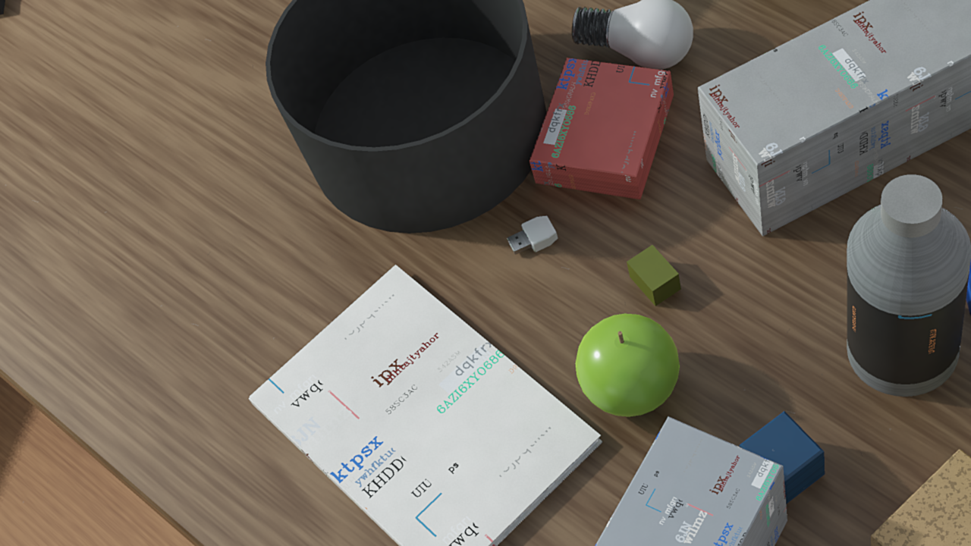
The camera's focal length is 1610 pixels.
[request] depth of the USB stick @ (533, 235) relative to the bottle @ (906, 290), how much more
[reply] Something like 18.8 cm.
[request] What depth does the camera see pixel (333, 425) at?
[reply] Looks like 97.9 cm.
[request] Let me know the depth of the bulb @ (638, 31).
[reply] About 105.4 cm from the camera.
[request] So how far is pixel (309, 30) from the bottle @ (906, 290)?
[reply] Looks like 44.8 cm.
